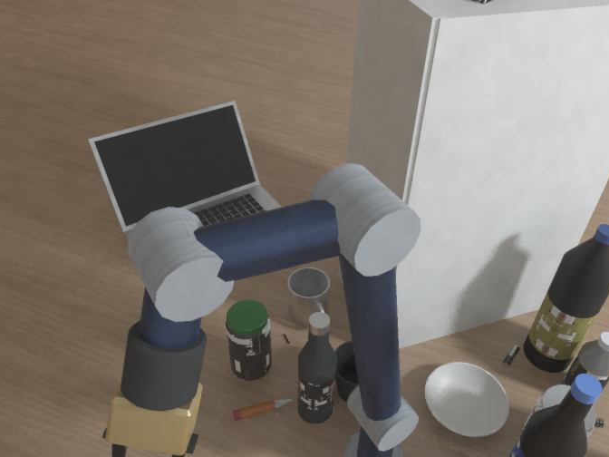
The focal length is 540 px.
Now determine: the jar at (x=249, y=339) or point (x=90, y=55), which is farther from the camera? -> point (x=90, y=55)
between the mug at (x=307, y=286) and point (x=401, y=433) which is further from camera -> the mug at (x=307, y=286)
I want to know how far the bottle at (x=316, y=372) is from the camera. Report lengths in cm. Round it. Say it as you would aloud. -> eighty centimetres
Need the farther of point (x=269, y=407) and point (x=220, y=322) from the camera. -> point (x=220, y=322)
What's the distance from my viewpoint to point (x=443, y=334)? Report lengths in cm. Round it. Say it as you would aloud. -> one hundred three centimetres
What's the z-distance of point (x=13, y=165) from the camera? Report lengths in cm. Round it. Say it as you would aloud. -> one hundred forty-five centimetres
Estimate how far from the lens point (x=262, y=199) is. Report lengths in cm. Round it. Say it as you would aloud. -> one hundred thirty-four centimetres
